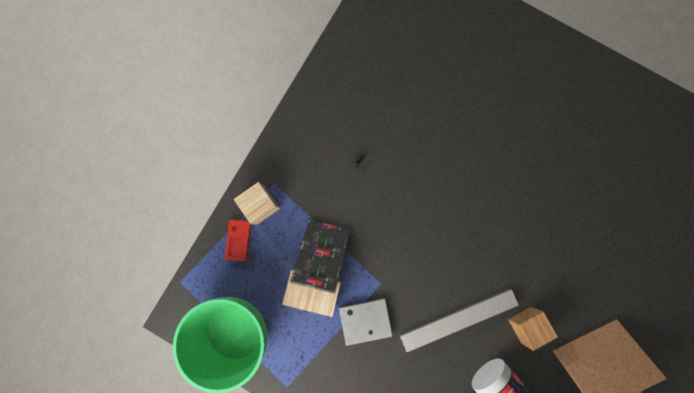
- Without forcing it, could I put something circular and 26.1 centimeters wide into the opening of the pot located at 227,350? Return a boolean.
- false
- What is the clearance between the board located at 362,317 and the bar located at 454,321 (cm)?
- 1.4 centimeters
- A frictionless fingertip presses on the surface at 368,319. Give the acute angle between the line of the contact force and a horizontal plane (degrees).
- 90°
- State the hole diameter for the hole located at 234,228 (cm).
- 1.0 centimeters
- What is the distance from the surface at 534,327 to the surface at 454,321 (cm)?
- 12.3 centimeters
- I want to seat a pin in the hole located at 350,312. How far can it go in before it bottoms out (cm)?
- 1.0 centimeters
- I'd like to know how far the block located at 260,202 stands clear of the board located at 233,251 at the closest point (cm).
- 0.5 centimeters
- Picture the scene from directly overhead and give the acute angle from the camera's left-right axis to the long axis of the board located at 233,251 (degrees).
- 84°
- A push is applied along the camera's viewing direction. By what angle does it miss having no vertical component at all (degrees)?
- 85°
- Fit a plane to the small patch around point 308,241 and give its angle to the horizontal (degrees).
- 29°
